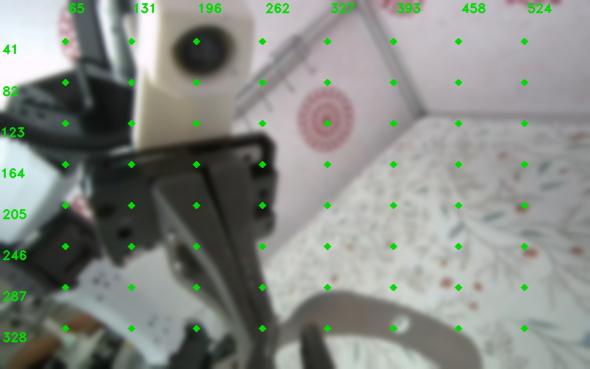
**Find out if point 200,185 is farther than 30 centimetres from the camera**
No

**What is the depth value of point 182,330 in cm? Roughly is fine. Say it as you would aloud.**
Forty-five centimetres

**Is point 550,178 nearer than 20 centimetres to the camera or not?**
No

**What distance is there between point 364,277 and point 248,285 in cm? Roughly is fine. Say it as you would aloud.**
Forty-two centimetres

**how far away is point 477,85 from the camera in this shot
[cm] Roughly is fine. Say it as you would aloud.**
Fifty-nine centimetres

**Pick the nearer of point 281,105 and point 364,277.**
Point 364,277

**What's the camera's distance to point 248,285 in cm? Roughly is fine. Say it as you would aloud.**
Ten centimetres

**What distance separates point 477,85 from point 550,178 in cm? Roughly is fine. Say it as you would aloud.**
Twenty-eight centimetres

